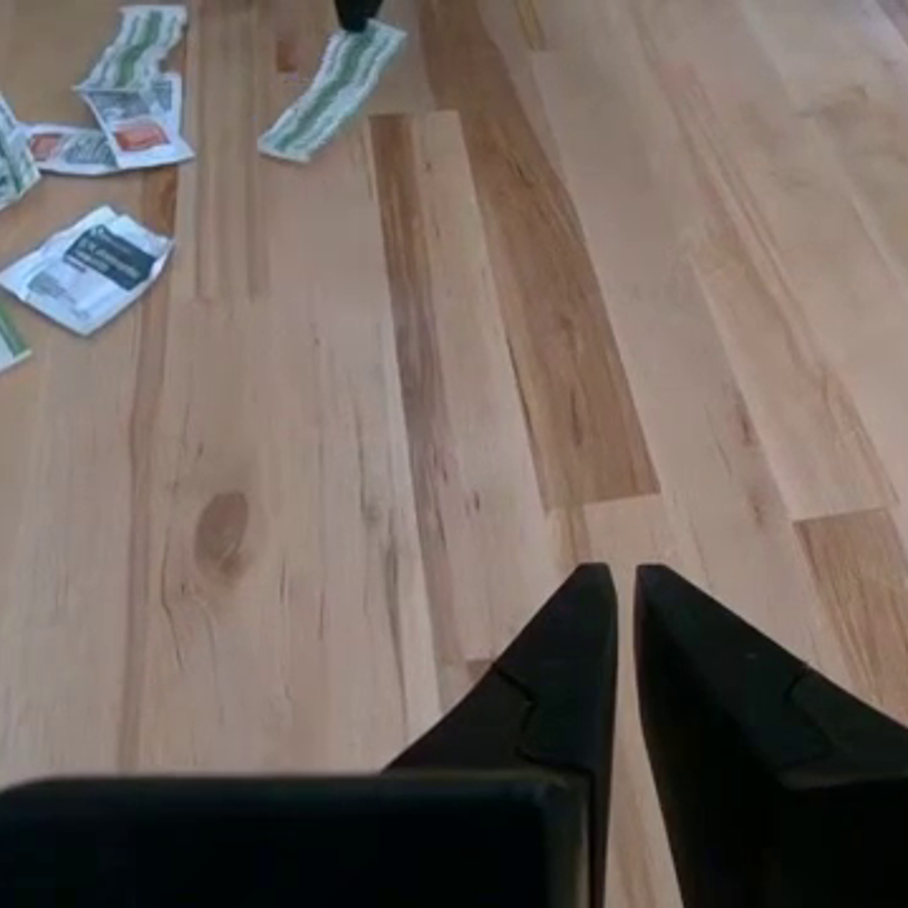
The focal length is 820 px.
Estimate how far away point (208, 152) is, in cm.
37.5
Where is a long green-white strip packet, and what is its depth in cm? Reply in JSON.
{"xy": [356, 54], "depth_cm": 42.4}
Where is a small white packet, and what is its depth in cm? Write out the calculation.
Location: (94, 266)
Edge pixels: (38, 309), (145, 229)
Span in the image = sqrt((145 - 38)^2 + (309 - 229)^2) = 134 px
Physical span: about 5.4 cm
Distance = focal length * physical span / span in the image = 820 * 5.4 / 134 = 33.0 cm
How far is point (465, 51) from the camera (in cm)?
43.3
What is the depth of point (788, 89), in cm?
43.7
